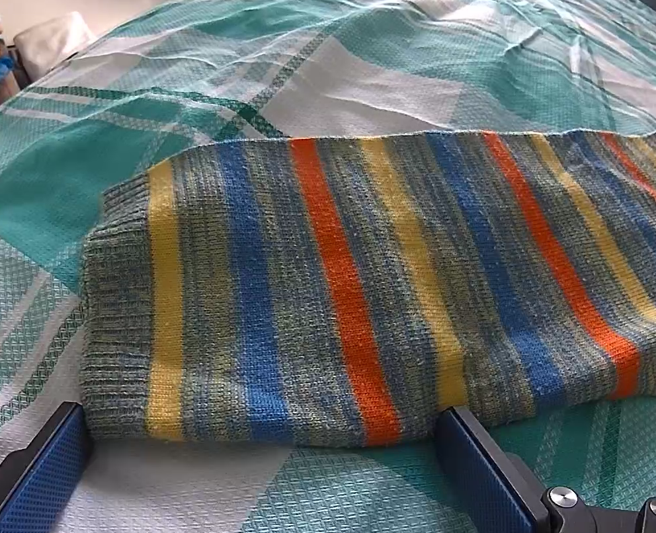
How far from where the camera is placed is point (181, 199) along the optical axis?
0.383 feet

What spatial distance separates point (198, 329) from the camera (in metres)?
0.099

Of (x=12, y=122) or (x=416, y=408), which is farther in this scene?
(x=12, y=122)

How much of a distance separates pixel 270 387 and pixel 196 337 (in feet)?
0.077

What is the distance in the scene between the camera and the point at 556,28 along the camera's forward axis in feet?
0.923

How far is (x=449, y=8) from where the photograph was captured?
26.0 cm

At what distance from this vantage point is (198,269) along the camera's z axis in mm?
107

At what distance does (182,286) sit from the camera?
0.342 ft

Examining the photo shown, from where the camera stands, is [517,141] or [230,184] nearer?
[230,184]

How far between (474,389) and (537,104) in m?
0.160

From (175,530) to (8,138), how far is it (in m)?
0.204

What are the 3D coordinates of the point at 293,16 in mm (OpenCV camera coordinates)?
(-16, -159, 224)

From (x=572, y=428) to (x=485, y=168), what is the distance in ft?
0.315

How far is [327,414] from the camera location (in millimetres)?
88

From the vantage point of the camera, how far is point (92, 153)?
0.469 feet

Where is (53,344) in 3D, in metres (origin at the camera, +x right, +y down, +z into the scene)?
(-0.075, 0.021, 0.093)

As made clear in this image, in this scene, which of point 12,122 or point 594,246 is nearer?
point 594,246

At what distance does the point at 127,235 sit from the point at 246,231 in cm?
3.5

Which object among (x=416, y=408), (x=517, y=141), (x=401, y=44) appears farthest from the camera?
(x=401, y=44)

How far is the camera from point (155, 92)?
0.168 metres

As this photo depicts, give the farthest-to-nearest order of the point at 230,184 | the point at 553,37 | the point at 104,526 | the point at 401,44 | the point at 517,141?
the point at 553,37 → the point at 401,44 → the point at 517,141 → the point at 230,184 → the point at 104,526

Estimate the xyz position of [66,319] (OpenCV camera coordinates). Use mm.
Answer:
(-74, 14, 98)
